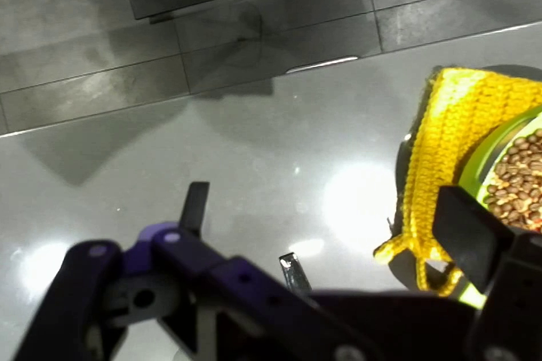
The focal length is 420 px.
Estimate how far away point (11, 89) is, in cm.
131.1
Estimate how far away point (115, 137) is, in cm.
40.1
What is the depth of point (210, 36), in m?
1.28
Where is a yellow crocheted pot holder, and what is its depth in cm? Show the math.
Position in the image: (479, 99)
Opposite edges: (397, 254), (510, 77)
Span in the image = √((510 - 397)² + (254 - 77)²) = 210 px
Physical span ≈ 18.7 cm
Depth = focal length × physical span / span in the image = 420 × 18.7 / 210 = 37.4 cm
